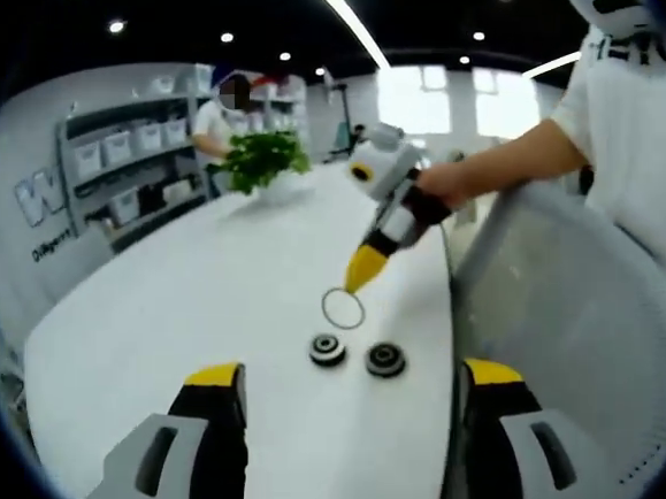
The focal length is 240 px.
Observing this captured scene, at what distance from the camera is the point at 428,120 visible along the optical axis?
4057mm

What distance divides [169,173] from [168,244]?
219.3cm

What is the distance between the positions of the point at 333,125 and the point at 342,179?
4.064 metres

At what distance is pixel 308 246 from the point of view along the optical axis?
546mm

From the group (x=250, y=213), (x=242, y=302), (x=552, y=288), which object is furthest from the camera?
(x=250, y=213)

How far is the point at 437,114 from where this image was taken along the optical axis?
154.95 inches

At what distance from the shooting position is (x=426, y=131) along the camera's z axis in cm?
416.8

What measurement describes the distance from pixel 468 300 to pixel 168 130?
253.0cm

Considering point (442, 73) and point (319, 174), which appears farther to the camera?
point (442, 73)

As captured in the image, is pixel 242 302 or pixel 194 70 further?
pixel 194 70

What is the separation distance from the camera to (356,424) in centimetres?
18.7

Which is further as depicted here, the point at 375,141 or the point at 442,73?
the point at 442,73

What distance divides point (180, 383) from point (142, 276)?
1.516 ft

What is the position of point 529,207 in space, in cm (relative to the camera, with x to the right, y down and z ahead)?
(24.4, -5.3, 22.8)

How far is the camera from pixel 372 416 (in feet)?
0.632

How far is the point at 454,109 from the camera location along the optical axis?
376.0cm

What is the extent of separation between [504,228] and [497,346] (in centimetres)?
16.3

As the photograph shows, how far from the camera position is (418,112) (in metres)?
4.074

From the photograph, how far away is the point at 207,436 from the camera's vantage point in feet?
0.172

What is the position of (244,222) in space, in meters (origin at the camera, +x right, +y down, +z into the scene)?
(-0.303, -0.092, 0.793)

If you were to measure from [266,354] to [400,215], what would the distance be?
232 millimetres

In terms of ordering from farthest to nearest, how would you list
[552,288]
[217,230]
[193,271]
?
[217,230] > [193,271] > [552,288]

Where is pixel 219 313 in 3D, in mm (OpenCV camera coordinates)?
(-193, 106, 369)
